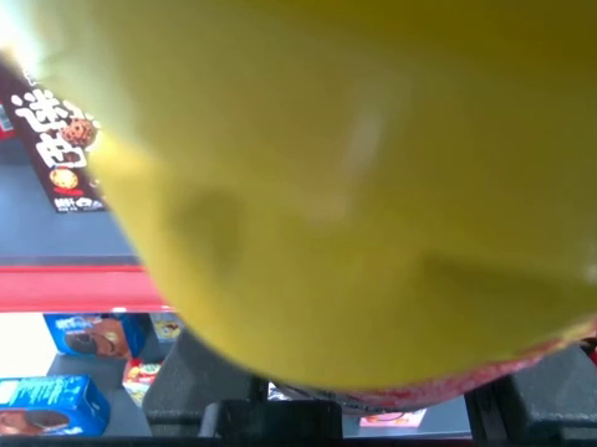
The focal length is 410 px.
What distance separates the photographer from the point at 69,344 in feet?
2.116

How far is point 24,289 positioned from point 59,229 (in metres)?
0.056

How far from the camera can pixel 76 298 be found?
0.333 m

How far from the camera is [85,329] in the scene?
0.614 metres

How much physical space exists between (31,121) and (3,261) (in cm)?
11.4

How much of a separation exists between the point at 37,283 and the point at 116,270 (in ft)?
0.204

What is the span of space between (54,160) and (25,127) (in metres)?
0.031

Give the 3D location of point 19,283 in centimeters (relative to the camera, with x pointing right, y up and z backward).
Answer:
(-22.0, -4.8, -33.3)

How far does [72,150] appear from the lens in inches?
13.24

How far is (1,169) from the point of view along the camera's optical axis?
0.417 meters

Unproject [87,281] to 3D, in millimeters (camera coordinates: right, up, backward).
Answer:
(-167, -46, -333)

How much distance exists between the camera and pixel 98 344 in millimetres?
634

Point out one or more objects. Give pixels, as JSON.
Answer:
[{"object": "yellow package", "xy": [362, 185]}]

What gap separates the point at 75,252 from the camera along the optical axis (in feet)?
1.126

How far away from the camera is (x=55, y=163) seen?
342mm
